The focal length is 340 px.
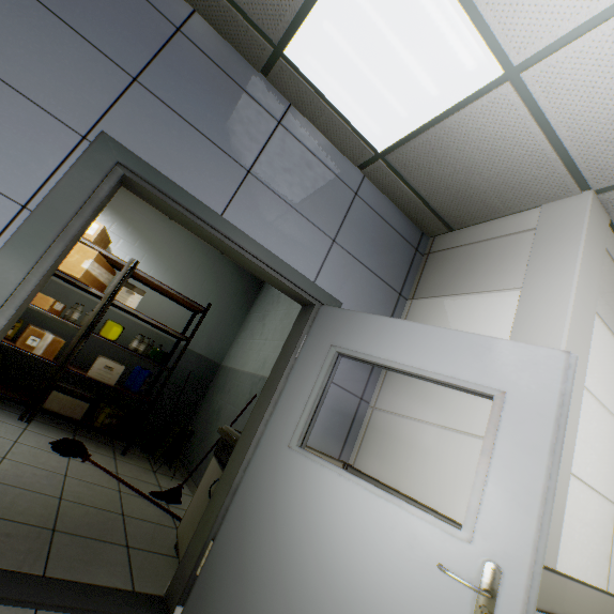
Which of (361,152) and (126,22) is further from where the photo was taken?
(361,152)

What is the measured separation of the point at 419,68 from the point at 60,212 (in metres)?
2.13

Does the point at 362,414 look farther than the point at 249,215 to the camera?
Yes

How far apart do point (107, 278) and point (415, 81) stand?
4569 mm

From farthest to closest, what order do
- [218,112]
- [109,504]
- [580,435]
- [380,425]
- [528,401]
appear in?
[109,504] > [380,425] > [218,112] > [580,435] > [528,401]

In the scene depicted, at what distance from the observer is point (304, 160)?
8.49 feet

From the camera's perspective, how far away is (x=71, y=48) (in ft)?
6.03

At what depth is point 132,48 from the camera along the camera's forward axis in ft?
6.56

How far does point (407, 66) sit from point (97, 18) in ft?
5.86

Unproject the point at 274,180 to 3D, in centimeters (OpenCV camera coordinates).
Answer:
(-23, -91, 244)

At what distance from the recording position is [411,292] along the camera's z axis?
3086 millimetres

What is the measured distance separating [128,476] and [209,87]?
3.92 meters

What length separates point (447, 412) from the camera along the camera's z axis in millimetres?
2201

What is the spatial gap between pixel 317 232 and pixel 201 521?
83.2 inches

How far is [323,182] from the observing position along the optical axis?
267cm

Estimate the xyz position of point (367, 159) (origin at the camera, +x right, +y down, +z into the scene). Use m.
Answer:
(0.49, -1.18, 2.73)

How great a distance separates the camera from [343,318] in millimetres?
2310

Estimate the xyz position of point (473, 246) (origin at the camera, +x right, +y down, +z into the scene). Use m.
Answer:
(1.36, -0.50, 2.78)

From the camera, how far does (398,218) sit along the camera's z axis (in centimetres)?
308

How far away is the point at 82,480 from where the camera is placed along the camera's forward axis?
3.19 metres

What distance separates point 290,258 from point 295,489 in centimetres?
147

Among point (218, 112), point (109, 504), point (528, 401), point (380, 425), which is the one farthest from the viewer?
point (109, 504)

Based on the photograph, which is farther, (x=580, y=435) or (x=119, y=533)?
(x=119, y=533)
